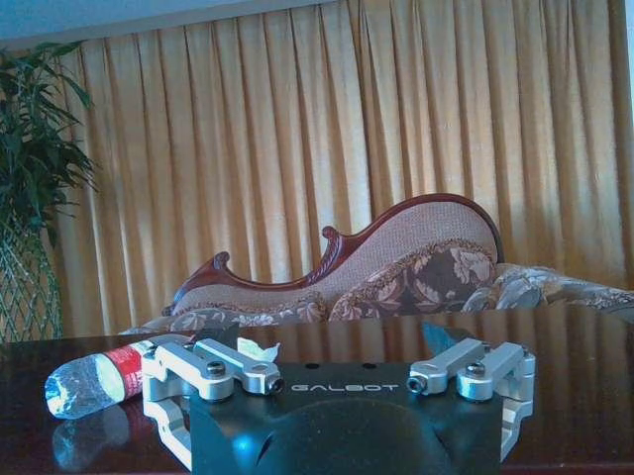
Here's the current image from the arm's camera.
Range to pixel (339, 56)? approx. 7.9 ft
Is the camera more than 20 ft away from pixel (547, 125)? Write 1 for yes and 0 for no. 0
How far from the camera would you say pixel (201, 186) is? approx. 8.3 ft
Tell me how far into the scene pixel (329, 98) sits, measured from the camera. approx. 7.9 ft
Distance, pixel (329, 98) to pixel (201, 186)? approx. 3.3 ft
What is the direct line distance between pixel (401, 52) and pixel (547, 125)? approx. 3.2 ft
